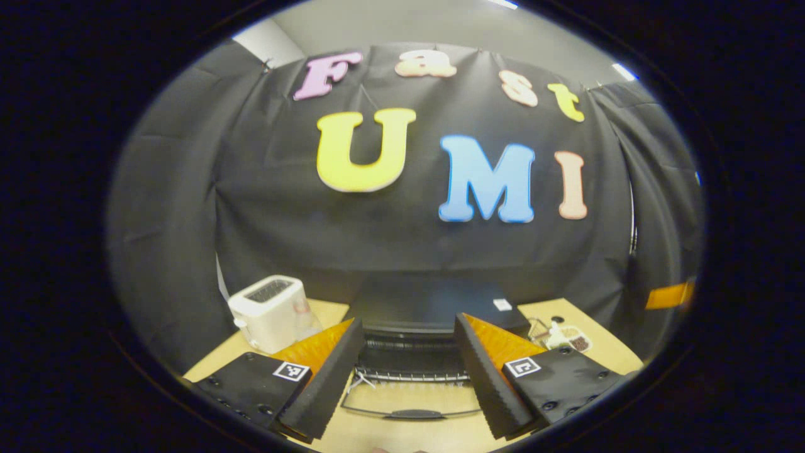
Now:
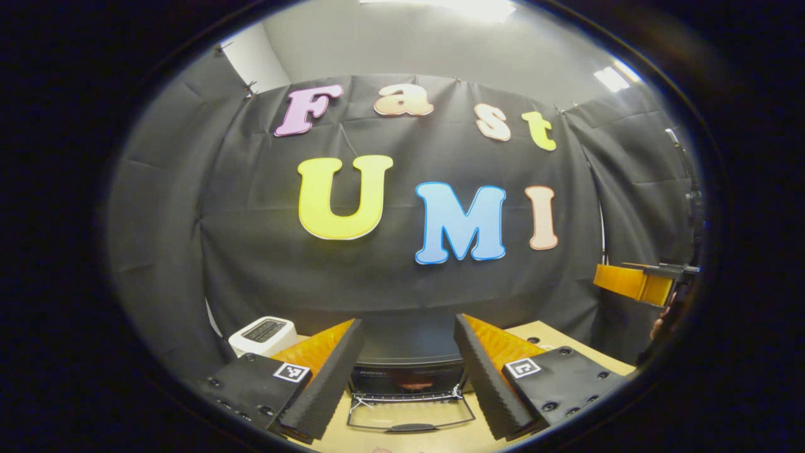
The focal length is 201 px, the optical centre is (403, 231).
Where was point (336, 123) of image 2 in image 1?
[357, 84]
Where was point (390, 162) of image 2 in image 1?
[413, 115]
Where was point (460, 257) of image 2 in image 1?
[486, 215]
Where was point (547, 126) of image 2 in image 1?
[574, 99]
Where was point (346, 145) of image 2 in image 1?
[367, 102]
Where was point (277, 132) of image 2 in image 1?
[296, 96]
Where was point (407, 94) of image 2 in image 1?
[428, 59]
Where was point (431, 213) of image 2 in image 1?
[457, 166]
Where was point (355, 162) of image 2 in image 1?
[376, 115]
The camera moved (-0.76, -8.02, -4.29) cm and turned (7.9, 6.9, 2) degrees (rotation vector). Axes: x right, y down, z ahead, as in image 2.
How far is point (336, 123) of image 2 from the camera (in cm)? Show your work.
Same point in image 1: (357, 84)
Lens distortion: too large to triangulate
Depth by eye ≈ 68.3 cm
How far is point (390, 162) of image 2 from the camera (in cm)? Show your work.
Same point in image 1: (413, 115)
Lens distortion: too large to triangulate
Depth by eye ≈ 68.7 cm
